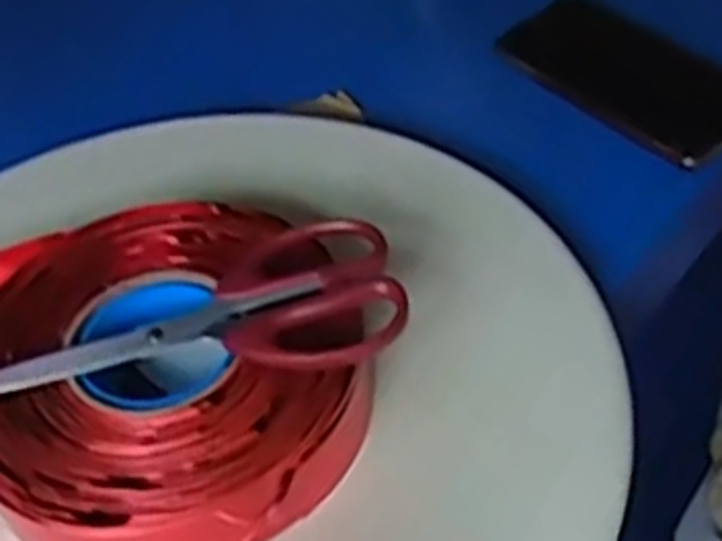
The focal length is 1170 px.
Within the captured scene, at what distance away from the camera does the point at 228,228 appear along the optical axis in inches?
22.40

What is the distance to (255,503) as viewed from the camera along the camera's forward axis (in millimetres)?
470

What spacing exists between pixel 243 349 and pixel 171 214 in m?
0.105

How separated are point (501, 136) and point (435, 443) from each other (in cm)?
49.4

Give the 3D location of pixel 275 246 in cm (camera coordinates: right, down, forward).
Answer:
(-4.0, -1.1, 55.4)

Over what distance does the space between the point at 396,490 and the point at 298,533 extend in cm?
4.6

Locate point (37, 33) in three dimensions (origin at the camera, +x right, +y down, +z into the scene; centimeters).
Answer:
(-35.3, -26.0, 131.0)

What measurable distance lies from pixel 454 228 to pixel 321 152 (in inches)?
3.87

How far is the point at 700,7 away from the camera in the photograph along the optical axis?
823 millimetres

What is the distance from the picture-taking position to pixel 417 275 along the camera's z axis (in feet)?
1.952

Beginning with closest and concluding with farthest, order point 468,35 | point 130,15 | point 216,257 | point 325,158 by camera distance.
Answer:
point 216,257
point 325,158
point 468,35
point 130,15

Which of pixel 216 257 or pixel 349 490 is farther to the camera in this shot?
pixel 216 257

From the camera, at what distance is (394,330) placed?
0.504 meters

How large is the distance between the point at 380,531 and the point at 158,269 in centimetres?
16.2

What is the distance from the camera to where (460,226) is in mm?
607

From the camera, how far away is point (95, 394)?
50.6cm

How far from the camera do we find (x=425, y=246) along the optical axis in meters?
0.603

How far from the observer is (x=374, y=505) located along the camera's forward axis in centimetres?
49.7

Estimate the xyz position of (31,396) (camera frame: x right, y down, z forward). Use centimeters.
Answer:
(-14.0, 5.4, 50.7)

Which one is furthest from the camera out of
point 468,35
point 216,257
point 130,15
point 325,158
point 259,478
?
point 130,15

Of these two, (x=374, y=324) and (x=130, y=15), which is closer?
(x=374, y=324)

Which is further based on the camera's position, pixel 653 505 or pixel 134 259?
pixel 653 505

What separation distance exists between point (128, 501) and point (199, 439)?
3.8cm
